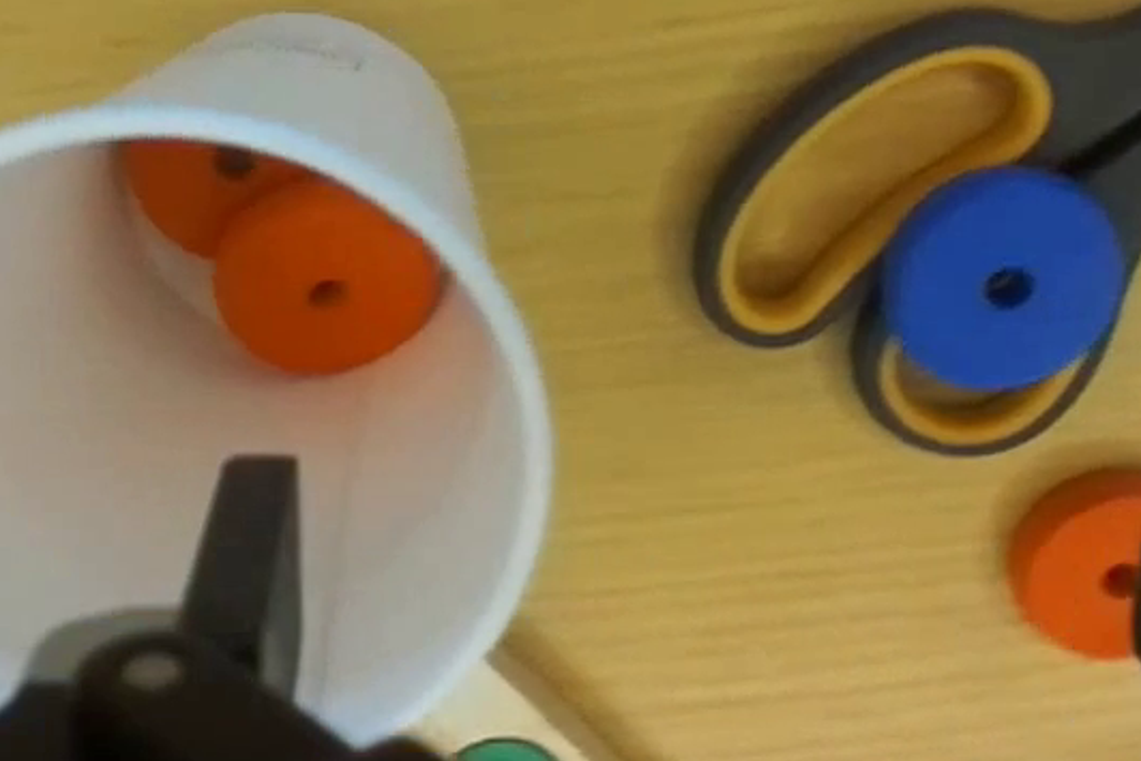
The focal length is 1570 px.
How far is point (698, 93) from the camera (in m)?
0.27
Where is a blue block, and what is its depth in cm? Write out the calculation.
Position in the image: (979, 264)
Opposite edges: (882, 282), (1124, 282)
Apparent size = 1124 − 882 = 242 px
True size ≈ 3.8 cm
Distance = focal length × true size / apparent size = 1570 × 3.8 / 242 = 24.7 cm
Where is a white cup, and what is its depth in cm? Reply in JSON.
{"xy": [18, 416], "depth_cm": 21.5}
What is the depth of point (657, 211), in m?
0.28
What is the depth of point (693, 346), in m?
0.29
